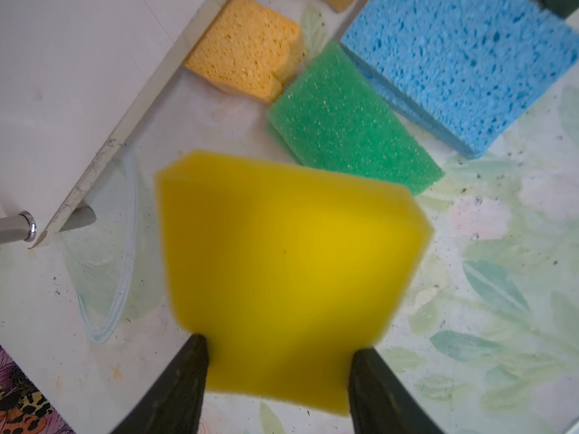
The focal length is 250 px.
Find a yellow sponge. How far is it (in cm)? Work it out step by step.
Position in the image: (285, 264)
Edges: (164, 261), (398, 305)
Apparent size = sqrt((398 - 164)**2 + (305 - 261)**2) = 238 px
Physical size ~ 6.8 cm
Distance from the camera = focal length * physical size / apparent size = 250 * 6.8 / 238 = 7.1 cm
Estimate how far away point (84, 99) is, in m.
0.224
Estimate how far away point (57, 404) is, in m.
0.394
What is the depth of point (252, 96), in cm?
20.6
